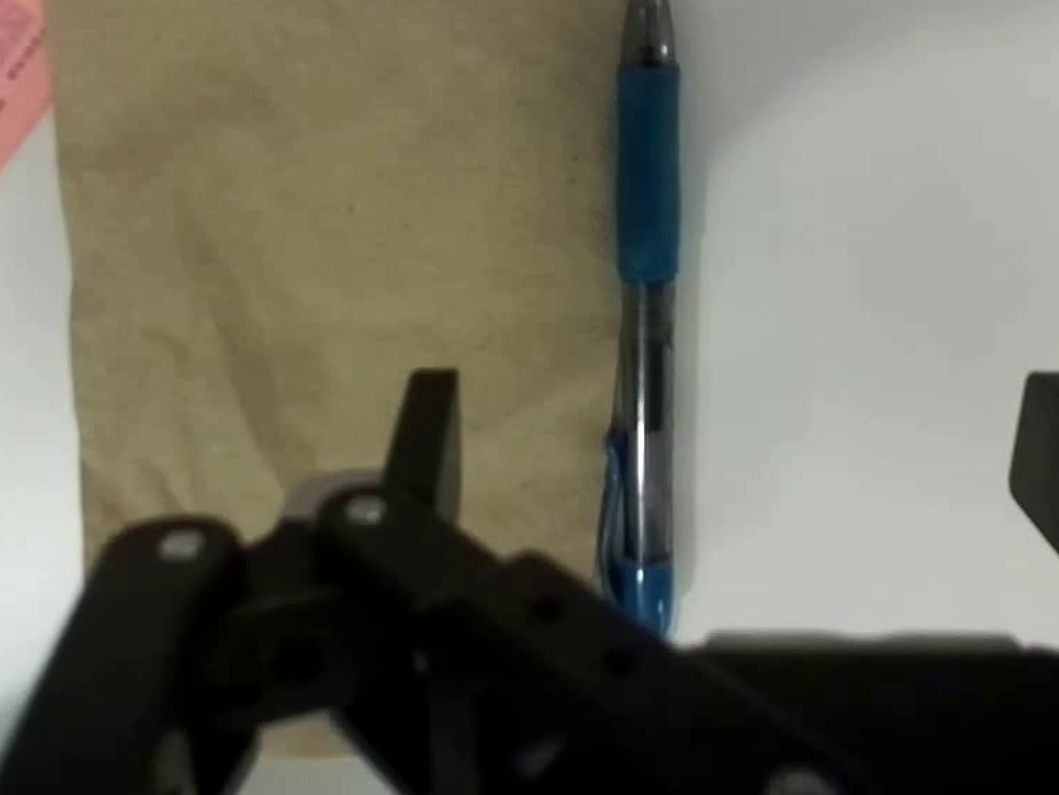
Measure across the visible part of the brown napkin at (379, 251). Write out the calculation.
Real span: about 9.8 cm
Endpoints: (70, 239), (611, 260)
Span in pixels = sqrt((611 - 70)^2 + (260 - 239)^2) = 541 px
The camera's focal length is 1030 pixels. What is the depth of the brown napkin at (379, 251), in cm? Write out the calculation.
Depth = focal length * real span / span in pixels = 1030 * 9.8 / 541 = 18.7 cm
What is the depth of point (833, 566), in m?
0.211
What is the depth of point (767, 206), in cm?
18.7
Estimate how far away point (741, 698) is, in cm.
7.8
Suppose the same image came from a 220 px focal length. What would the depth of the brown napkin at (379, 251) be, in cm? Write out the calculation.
Depth = focal length * real span / span in pixels = 220 * 9.8 / 541 = 4.0 cm
